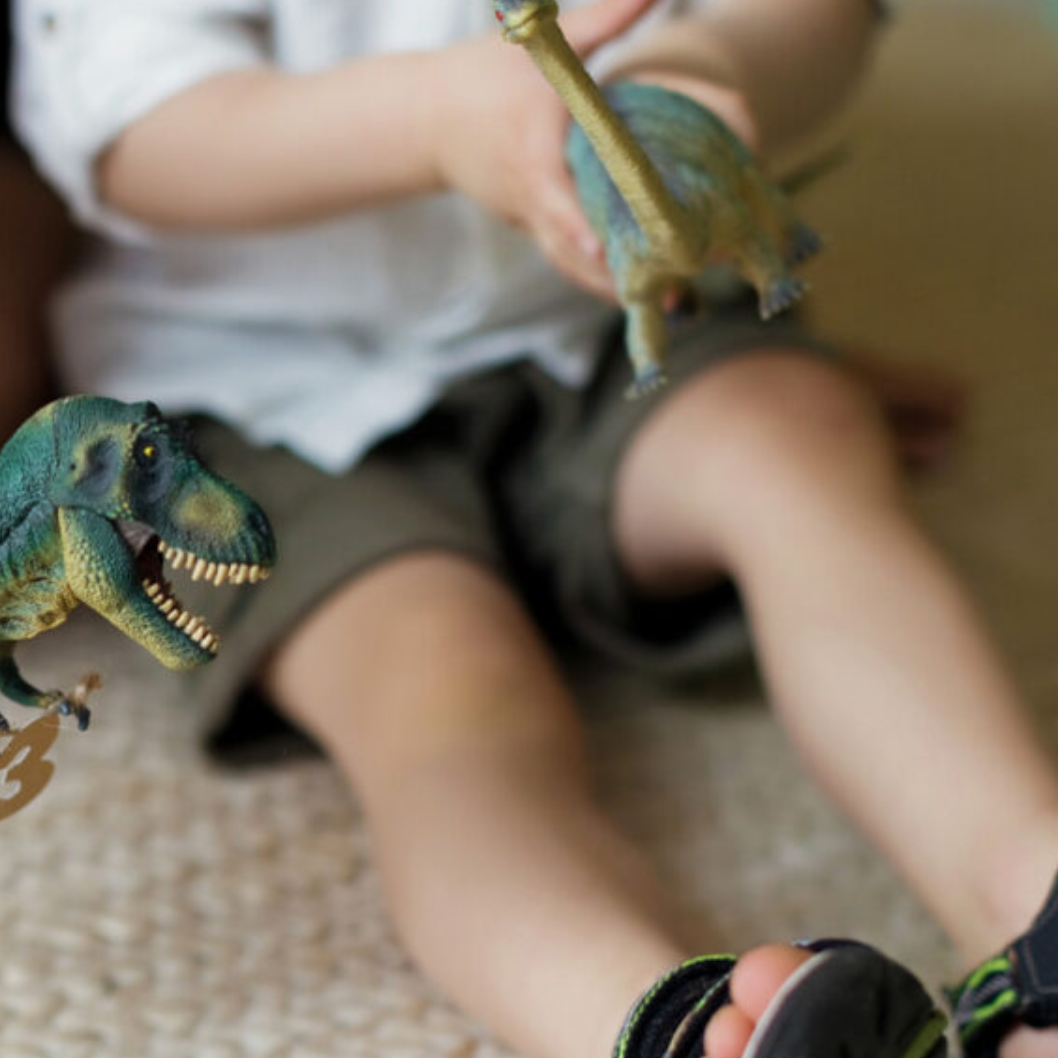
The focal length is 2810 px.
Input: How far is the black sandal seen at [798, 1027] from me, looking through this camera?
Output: 73.4 cm
